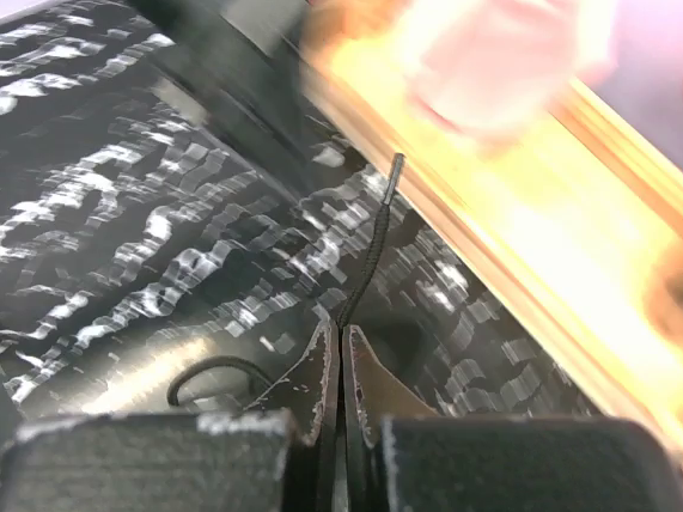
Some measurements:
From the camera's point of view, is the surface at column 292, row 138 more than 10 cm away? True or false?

true

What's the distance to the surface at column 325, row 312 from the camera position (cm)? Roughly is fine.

44 cm

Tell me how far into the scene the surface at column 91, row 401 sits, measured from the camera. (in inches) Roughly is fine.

15 in

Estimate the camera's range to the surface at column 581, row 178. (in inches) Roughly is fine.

21 in

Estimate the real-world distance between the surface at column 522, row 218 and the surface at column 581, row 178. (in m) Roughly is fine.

0.10 m

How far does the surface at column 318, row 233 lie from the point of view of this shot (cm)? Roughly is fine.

47 cm

